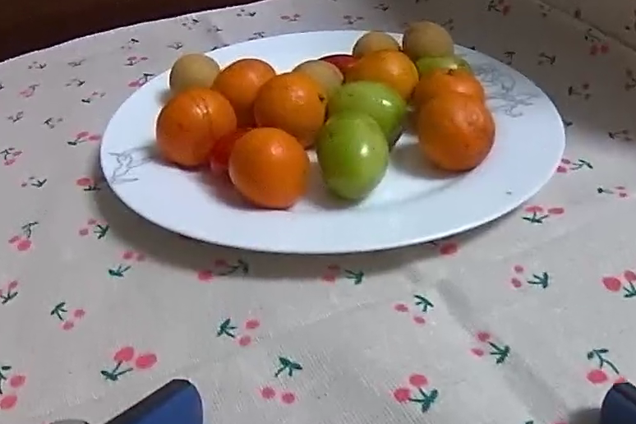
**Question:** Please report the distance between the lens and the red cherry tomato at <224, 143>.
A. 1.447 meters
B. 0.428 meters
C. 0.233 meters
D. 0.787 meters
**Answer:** C. 0.233 meters

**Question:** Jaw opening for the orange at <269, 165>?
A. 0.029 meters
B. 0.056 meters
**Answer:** A. 0.029 meters

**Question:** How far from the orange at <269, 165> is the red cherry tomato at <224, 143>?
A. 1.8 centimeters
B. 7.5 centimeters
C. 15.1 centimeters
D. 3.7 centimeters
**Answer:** D. 3.7 centimeters

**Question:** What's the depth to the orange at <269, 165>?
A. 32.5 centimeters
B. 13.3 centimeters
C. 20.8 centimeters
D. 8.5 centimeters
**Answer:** C. 20.8 centimeters

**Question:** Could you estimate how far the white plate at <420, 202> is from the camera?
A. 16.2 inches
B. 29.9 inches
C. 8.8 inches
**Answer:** C. 8.8 inches

